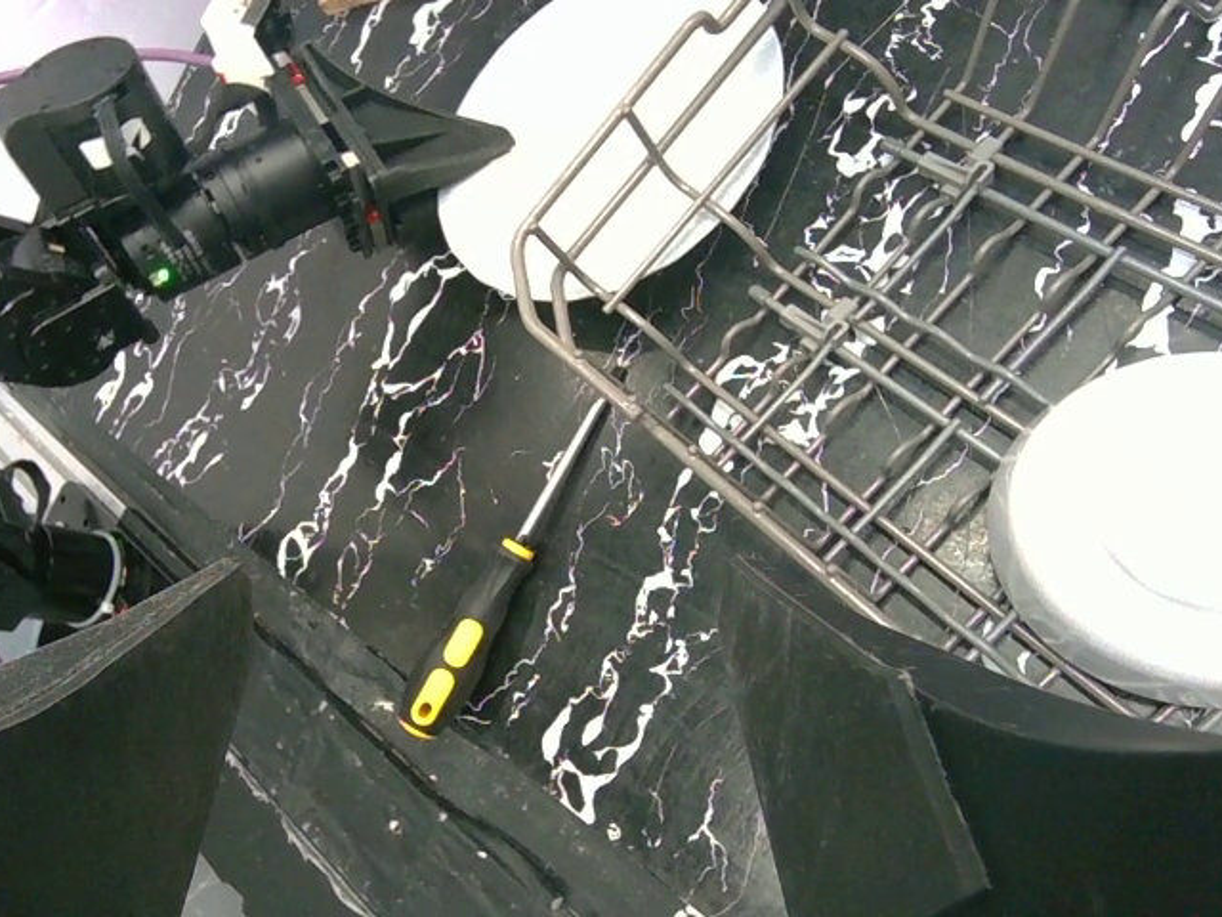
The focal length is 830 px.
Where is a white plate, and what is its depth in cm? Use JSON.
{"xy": [1146, 516], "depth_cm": 22.9}
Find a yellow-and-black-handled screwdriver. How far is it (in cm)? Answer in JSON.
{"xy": [447, 673], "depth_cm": 38.1}
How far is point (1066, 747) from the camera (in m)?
0.061
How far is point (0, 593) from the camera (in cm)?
47.7
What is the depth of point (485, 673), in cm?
40.2
